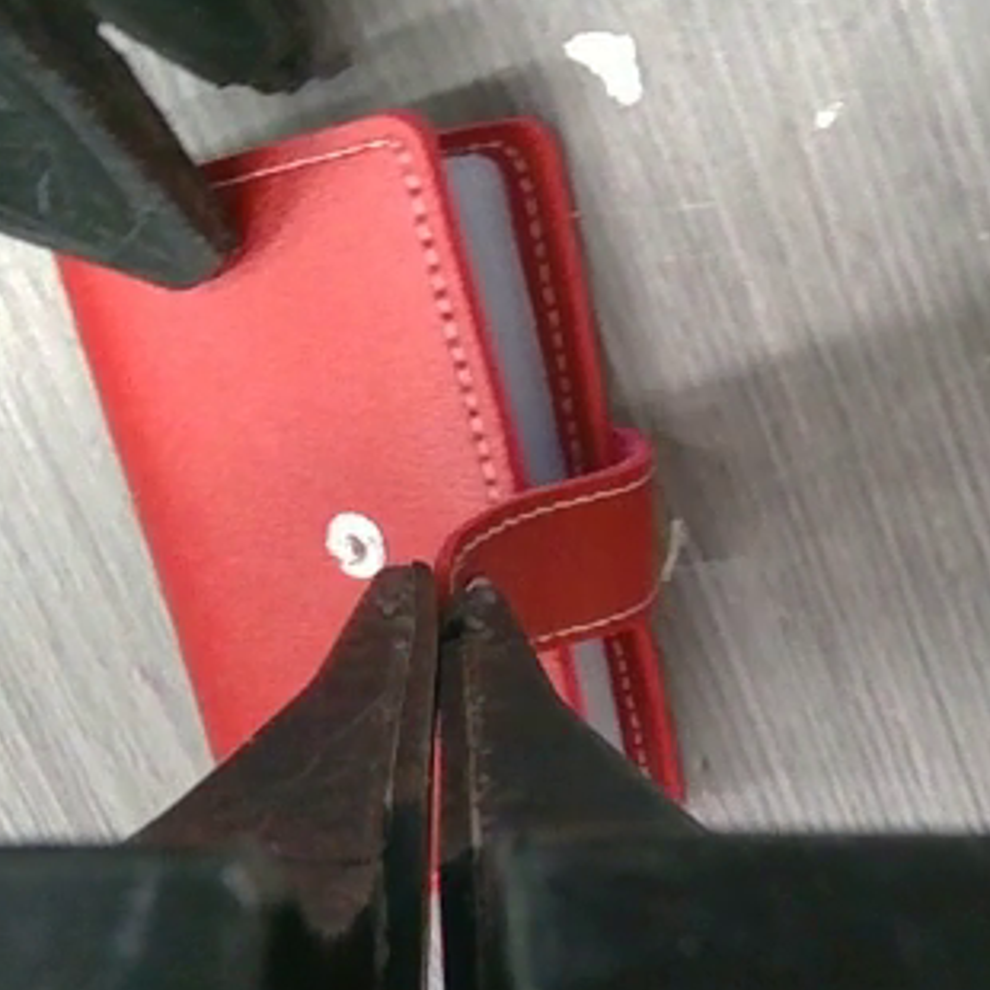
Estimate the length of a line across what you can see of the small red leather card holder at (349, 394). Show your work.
Actual size ≈ 6.7 cm
Edge pixels: (158, 567), (619, 425)
Apparent size = √((619 − 158)² + (567 − 425)²) = 482 px
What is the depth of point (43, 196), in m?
0.159
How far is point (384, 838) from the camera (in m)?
0.081
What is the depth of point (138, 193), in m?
0.155
